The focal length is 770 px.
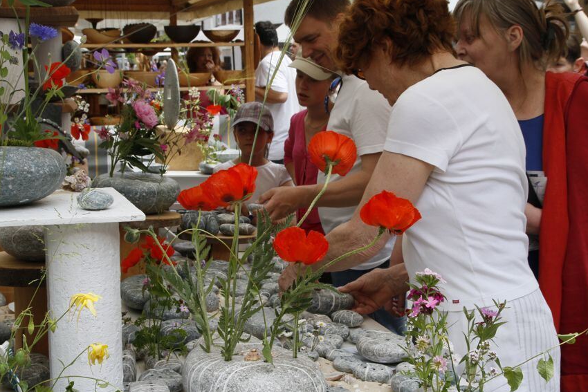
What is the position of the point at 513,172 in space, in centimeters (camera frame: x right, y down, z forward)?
(46, -5, 159)

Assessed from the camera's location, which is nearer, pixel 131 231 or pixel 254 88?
pixel 131 231

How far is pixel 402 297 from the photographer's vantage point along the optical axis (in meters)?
1.97

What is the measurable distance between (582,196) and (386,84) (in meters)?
0.57

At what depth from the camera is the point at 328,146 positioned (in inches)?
53.9

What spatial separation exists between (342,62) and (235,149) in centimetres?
408

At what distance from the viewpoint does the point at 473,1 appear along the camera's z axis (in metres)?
2.02

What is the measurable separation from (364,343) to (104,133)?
1.29 m

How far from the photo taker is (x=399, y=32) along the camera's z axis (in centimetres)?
164

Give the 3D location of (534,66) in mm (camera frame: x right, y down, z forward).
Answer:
(631, -339, 2016)

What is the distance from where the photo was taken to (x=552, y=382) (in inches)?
64.8

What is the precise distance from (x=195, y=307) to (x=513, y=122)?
2.53 feet

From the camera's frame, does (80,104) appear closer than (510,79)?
No

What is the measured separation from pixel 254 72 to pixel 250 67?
0.35ft

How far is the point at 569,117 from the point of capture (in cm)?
192

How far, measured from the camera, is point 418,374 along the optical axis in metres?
1.30

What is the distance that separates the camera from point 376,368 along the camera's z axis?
1.51 metres

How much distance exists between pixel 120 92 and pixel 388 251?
1.03 m

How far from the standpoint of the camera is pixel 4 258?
5.52 feet

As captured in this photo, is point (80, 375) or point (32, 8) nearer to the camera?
point (80, 375)

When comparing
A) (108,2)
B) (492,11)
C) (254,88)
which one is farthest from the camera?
(108,2)

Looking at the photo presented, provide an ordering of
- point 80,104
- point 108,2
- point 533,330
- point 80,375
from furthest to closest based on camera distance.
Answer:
point 108,2, point 80,104, point 533,330, point 80,375

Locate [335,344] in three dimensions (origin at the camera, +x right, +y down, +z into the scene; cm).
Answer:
(9, 33, 168)
